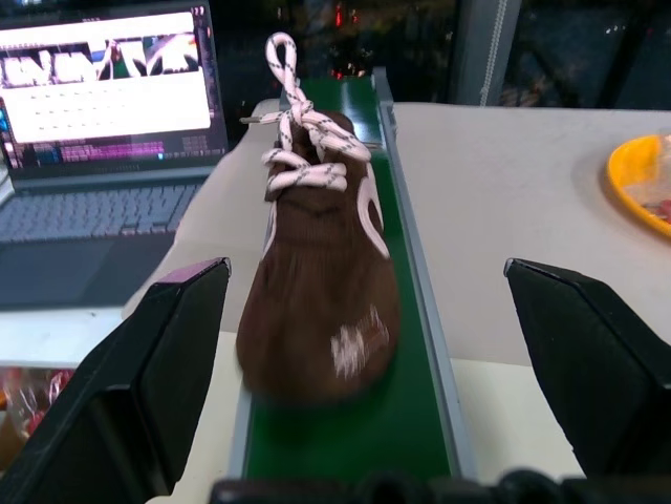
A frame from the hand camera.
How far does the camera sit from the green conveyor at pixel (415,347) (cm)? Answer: 16.1 centimetres
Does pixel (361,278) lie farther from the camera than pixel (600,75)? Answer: no
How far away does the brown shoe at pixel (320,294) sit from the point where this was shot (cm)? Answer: 13.2 centimetres
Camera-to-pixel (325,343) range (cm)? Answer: 12.8 centimetres
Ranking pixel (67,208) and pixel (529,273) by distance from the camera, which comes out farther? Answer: pixel (67,208)
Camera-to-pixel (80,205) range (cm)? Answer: 55.5 centimetres
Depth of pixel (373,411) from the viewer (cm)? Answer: 13.2 centimetres
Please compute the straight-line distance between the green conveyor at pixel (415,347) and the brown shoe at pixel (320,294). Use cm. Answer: 5.2 centimetres
